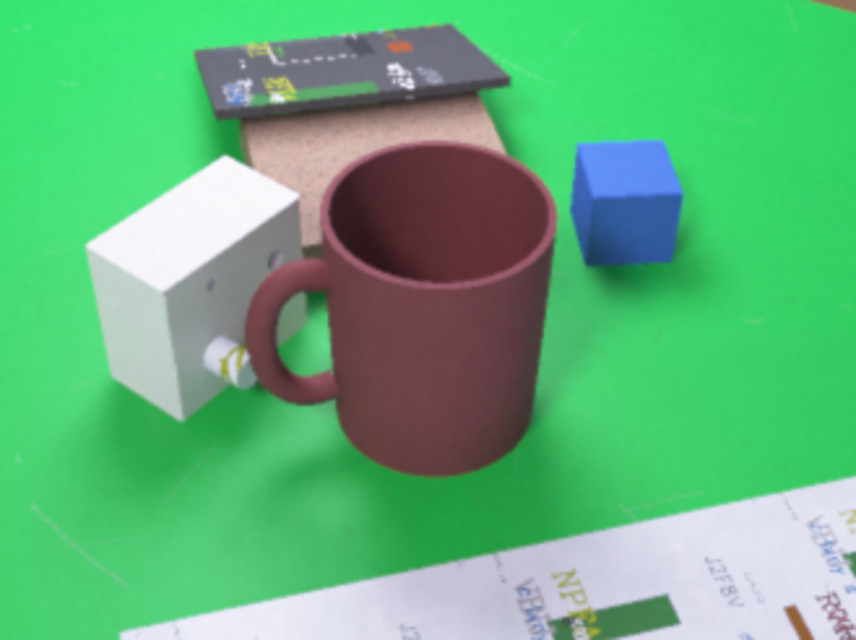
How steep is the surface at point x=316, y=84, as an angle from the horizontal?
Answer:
18°.
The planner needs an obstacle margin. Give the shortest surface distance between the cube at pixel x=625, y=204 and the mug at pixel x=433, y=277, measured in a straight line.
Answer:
5.9 cm.
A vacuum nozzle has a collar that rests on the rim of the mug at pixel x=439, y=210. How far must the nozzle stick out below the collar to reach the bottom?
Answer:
8.2 cm.
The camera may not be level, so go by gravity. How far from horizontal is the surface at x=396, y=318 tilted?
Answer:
89°.
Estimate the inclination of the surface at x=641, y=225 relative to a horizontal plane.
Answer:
90°.
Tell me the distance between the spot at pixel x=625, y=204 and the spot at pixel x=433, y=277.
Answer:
8.4 cm.
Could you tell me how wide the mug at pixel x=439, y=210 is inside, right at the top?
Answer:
6.8 cm.
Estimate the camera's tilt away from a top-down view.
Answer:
47°.
